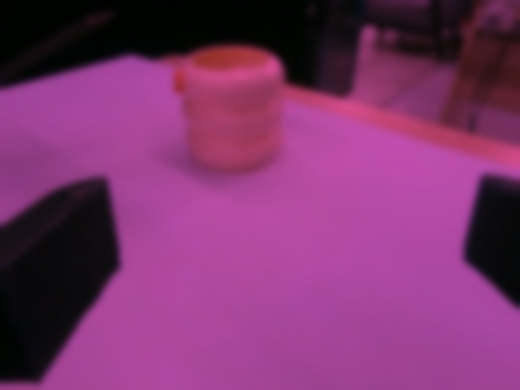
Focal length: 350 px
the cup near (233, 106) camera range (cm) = 31
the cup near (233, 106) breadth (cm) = 10
